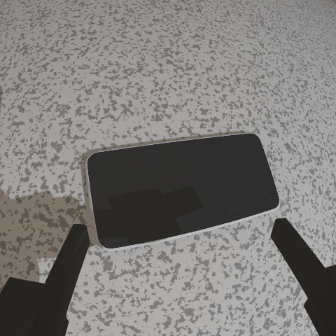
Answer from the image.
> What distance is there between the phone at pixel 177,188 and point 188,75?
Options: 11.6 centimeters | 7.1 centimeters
11.6 centimeters
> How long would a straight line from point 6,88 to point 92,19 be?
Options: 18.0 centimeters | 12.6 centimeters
12.6 centimeters
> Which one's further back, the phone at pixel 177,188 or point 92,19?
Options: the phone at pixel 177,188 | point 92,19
point 92,19
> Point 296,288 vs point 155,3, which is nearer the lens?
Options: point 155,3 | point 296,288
point 296,288
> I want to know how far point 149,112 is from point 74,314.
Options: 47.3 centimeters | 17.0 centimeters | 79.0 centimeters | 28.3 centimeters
17.0 centimeters
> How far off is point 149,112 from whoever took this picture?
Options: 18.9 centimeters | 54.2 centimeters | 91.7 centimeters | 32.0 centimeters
18.9 centimeters
